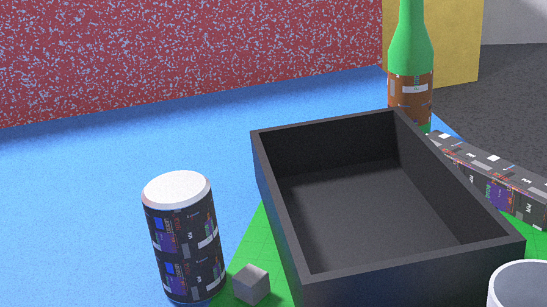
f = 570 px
Check whether the distance from the camera to the spot at pixel 20,65 exceeds 2300mm.
=> No
How far back from the lens is the cube located at 251,284?
=> The cube located at 251,284 lies at roughly 548mm from the camera.
Which has the larger distance to the camera, the can located at 185,236 or the box located at 499,179?
=> Of the can located at 185,236 and the box located at 499,179, the one sitting further away is the box.
closer one? the spot at pixel 245,8 / the spot at pixel 544,292
=> From the camera's viewpoint, the closer of the spot at pixel 245,8 and the spot at pixel 544,292 is the spot at pixel 544,292.
camera to the spot at pixel 466,262 distance pls
=> The z-distance from the camera to the spot at pixel 466,262 is 492mm.
Is the spot at pixel 528,201 in front of the spot at pixel 450,52, as seen from the camera?
=> Yes
